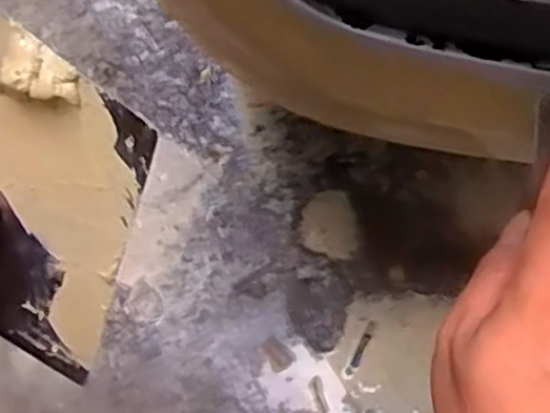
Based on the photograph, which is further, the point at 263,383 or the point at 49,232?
the point at 263,383

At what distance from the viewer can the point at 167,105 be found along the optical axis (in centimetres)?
83.5

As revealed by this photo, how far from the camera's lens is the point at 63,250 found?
0.862 feet

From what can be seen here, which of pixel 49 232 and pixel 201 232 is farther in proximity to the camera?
pixel 201 232

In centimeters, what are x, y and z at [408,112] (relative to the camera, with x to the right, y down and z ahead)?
(5.9, -4.1, 30.4)

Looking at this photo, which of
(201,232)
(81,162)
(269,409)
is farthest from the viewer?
(201,232)

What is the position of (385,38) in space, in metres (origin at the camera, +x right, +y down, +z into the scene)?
(0.044, -0.067, 0.278)

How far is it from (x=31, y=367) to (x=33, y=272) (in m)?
0.52

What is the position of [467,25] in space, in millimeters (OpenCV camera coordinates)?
(74, -70, 264)

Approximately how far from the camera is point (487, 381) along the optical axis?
0.24 m

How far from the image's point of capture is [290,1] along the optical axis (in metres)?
0.28

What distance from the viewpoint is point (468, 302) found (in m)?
0.27

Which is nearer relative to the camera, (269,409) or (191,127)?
(269,409)

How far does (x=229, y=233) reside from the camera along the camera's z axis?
758 millimetres

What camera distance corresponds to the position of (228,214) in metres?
0.77

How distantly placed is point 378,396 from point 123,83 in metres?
0.47

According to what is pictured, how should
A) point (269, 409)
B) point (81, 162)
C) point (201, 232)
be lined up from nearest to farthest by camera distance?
point (81, 162), point (269, 409), point (201, 232)

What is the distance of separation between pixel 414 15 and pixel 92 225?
14.2 cm

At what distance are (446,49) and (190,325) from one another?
1.676ft

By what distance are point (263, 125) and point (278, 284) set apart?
0.609ft

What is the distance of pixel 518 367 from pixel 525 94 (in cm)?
10.9

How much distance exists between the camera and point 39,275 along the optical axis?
27.6 cm

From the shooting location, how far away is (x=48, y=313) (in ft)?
0.93
